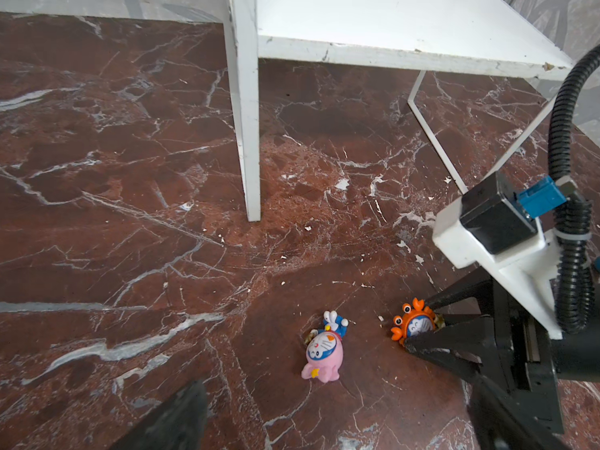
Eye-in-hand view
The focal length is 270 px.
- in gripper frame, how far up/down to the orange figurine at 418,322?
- Down 77mm
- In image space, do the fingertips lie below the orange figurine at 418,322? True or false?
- True
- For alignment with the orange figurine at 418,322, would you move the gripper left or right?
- Right
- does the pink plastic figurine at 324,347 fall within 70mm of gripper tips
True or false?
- False
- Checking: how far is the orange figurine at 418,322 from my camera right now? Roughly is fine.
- 235mm
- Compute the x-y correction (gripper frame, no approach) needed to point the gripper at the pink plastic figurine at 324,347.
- Left 8mm; down 73mm
